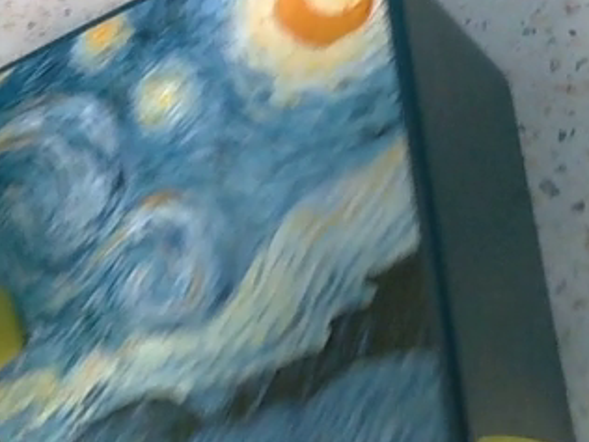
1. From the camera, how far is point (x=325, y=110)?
I'd say 4.7 inches.
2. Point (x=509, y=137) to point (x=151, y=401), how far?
The distance is about 3.9 inches.
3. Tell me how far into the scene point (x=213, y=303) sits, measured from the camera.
About 4.9 inches.
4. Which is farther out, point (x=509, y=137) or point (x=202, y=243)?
That would be point (x=509, y=137).
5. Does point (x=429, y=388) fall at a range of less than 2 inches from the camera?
no
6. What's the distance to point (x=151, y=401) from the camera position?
Roughly 5.1 inches from the viewpoint.
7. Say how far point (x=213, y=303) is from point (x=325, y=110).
Just about 1.5 inches.
